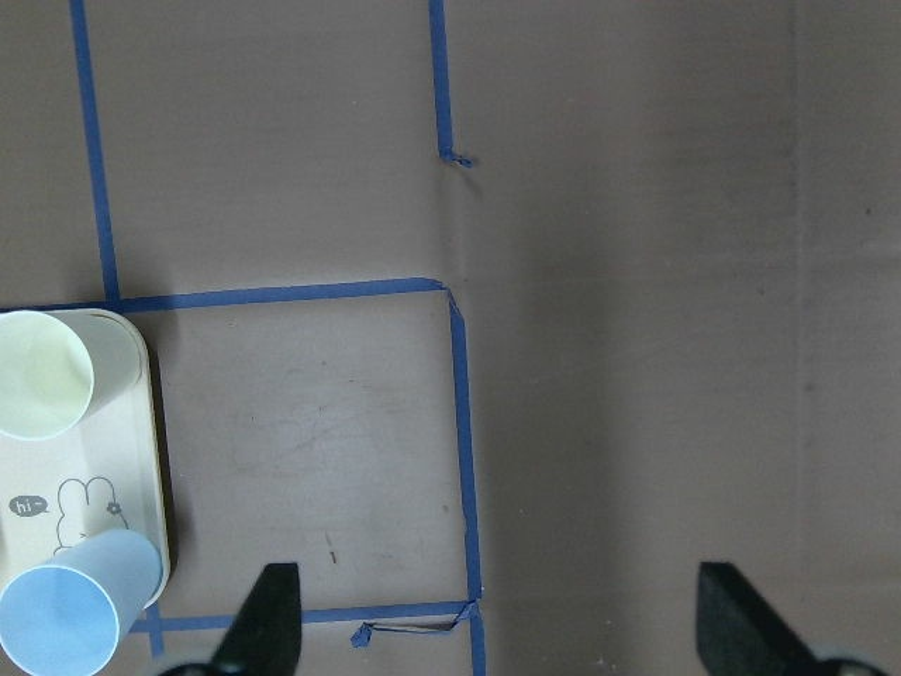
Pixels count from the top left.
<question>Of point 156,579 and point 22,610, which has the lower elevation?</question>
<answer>point 156,579</answer>
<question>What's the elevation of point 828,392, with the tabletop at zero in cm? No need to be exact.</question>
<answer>0 cm</answer>
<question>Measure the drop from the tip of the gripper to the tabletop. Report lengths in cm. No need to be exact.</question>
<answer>30 cm</answer>
